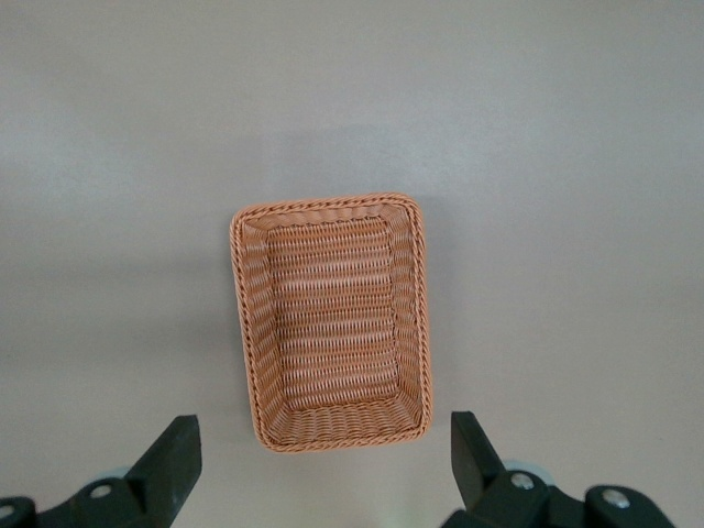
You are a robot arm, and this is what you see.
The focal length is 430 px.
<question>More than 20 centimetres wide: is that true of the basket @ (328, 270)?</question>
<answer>Yes.</answer>
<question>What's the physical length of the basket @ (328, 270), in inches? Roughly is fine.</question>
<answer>13 inches.</answer>
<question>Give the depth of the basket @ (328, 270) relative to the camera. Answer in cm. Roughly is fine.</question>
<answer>60 centimetres.</answer>
